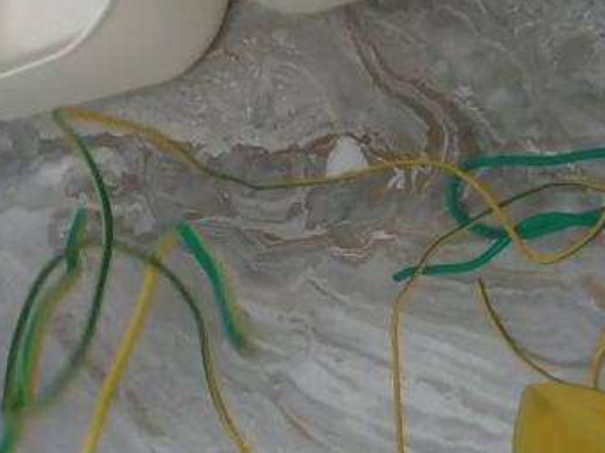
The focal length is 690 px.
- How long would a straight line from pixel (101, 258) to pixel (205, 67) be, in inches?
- 5 in.
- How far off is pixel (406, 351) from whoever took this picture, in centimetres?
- 27 cm.
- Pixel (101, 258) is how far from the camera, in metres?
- 0.39 m.
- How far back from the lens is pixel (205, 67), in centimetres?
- 35 cm.
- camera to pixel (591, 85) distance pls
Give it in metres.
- 0.23 m.
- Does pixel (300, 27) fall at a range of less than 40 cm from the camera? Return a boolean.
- True
